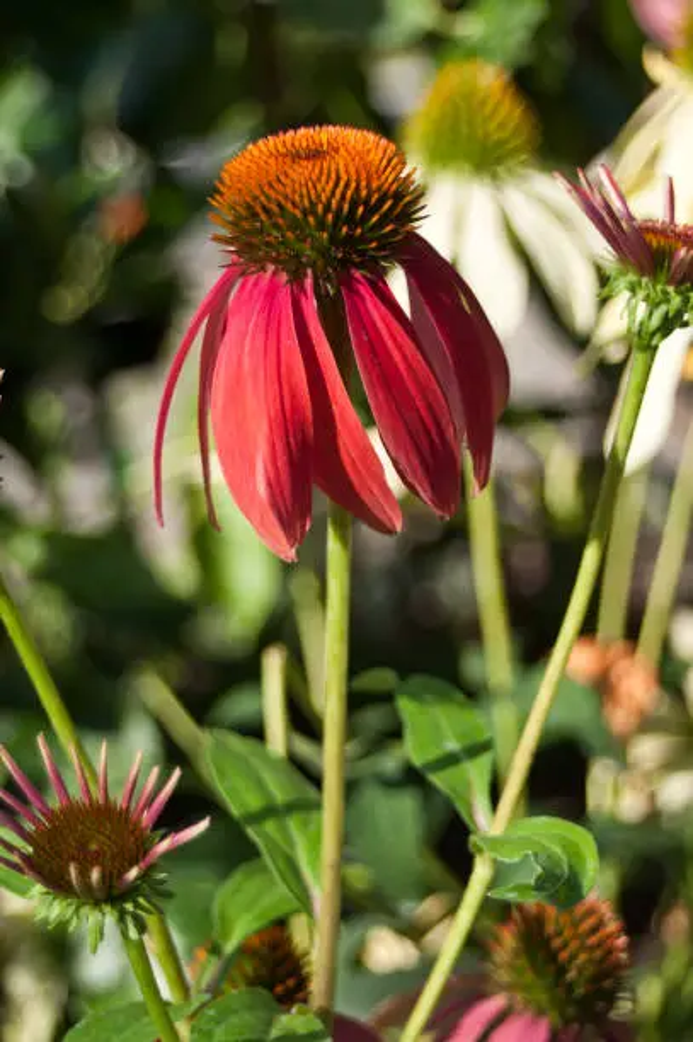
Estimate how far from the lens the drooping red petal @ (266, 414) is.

about 42.0cm

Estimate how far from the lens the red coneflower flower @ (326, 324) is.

about 43.9cm

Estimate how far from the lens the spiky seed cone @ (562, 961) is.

about 52.8cm

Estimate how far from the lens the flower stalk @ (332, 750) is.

about 44.9cm

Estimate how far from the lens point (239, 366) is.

about 42.8cm

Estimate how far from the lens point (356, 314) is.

about 42.8cm

